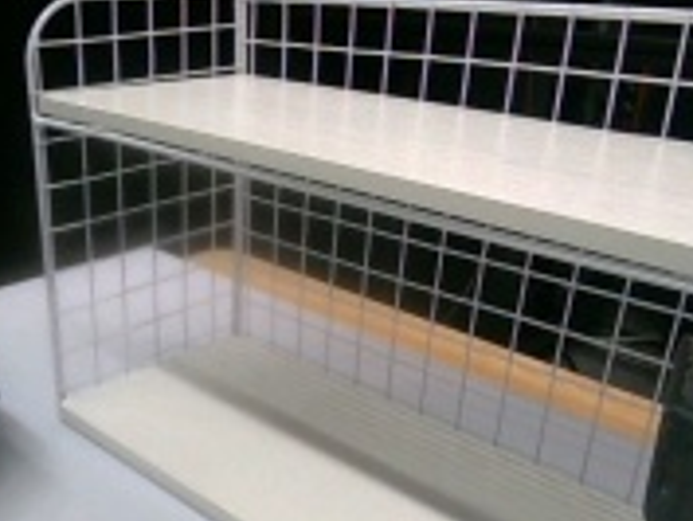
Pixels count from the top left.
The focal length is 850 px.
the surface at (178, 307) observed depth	687 mm
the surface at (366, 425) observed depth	508 mm
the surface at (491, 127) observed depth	431 mm
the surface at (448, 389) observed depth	569 mm
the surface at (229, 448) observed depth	471 mm
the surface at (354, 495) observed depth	438 mm
